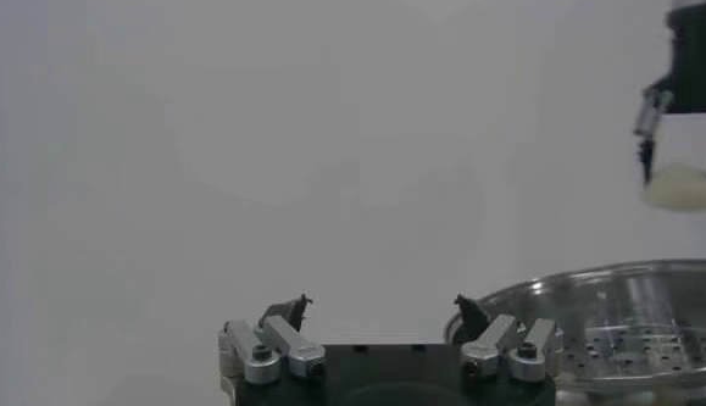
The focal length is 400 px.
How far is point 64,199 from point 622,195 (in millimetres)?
825

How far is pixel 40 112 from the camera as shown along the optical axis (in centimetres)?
54.0

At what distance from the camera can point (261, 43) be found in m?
0.566

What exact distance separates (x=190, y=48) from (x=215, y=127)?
0.110 m

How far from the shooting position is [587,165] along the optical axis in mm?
624

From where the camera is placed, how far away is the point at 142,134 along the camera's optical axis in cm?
55.5

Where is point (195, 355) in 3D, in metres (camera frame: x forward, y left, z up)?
(0.577, 0.228, -0.221)

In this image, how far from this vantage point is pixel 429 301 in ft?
2.014

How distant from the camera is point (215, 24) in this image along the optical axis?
0.559 meters

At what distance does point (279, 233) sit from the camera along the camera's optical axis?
0.581 meters

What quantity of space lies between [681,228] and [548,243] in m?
0.225

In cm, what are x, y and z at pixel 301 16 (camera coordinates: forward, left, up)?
(57.0, 7.1, 26.0)

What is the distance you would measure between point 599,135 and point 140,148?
68.0 cm

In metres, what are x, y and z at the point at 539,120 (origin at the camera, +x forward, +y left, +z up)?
(0.620, -0.289, 0.128)

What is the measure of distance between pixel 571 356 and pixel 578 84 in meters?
0.407

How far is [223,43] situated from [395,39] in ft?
0.791

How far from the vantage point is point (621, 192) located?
62.7cm

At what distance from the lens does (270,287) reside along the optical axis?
587 millimetres
